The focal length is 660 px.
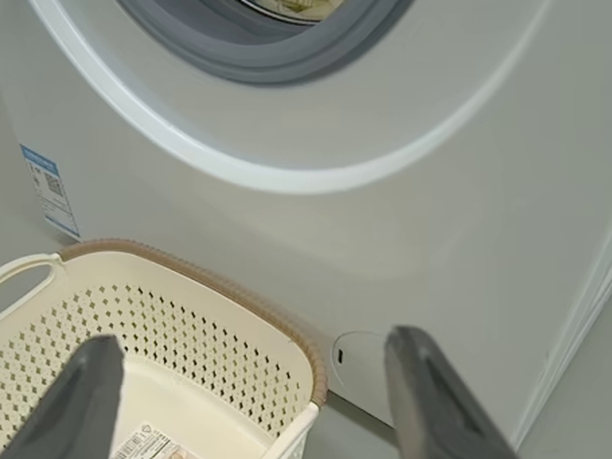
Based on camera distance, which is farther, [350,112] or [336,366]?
[336,366]

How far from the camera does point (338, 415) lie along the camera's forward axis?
2.086ft

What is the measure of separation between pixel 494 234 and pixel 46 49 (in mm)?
426

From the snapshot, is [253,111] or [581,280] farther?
[253,111]

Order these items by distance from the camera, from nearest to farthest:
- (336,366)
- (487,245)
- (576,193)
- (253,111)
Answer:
(576,193) < (487,245) < (253,111) < (336,366)

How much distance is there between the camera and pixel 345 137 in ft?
1.537

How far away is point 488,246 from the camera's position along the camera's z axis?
422 millimetres

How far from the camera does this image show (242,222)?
22.26 inches

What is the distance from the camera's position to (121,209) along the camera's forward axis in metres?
0.678

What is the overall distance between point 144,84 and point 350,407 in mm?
355

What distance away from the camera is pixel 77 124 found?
0.636 metres

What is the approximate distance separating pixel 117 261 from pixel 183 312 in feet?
0.259

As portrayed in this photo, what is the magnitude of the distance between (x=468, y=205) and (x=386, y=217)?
0.063 m

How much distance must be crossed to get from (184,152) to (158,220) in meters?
0.107

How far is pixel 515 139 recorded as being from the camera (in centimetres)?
37.1

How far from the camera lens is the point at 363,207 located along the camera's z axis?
1.540 ft

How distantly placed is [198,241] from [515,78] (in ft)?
1.158

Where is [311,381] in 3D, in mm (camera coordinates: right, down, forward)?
(4, 120, 522)

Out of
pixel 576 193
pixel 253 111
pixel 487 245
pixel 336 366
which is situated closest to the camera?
pixel 576 193

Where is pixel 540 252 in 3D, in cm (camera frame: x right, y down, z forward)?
(13.6, 1.4, 40.2)

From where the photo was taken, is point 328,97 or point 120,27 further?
point 120,27

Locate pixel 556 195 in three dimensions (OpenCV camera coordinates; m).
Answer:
(0.136, -0.018, 0.376)

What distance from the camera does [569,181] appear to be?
1.202 ft
